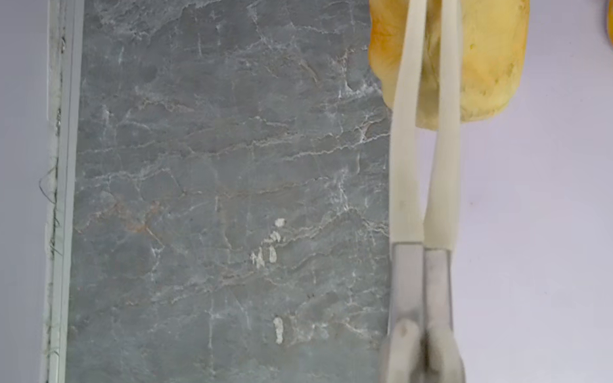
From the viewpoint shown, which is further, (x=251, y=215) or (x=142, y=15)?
(x=142, y=15)

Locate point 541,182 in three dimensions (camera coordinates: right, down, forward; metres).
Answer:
(0.145, -0.005, 0.249)

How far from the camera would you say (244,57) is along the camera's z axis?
0.33 m

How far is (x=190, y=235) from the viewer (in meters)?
0.35

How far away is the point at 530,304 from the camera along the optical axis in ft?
0.83

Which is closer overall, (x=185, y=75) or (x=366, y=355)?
(x=366, y=355)

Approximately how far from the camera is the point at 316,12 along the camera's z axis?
12.27 inches

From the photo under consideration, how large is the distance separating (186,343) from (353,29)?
0.24m

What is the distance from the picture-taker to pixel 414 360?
0.07 m

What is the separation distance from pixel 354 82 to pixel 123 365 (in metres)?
0.26

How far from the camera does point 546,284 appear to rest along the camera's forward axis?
24.8 centimetres

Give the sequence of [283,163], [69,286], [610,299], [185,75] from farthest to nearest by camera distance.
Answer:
[69,286], [185,75], [283,163], [610,299]

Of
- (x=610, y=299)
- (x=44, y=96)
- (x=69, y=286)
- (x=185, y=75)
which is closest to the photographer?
(x=610, y=299)

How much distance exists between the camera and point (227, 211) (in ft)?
1.10

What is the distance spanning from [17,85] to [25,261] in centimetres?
13.4

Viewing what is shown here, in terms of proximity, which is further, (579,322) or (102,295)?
(102,295)

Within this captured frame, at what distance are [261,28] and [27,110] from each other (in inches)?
8.74

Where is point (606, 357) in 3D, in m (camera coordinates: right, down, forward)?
(0.181, 0.094, 0.235)

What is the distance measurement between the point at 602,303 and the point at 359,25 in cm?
22.9

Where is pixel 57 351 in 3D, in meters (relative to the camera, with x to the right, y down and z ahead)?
(-0.184, 0.115, 0.400)

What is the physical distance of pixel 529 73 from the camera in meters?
0.25

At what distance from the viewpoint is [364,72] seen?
0.976 feet

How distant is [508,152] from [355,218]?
4.28 inches
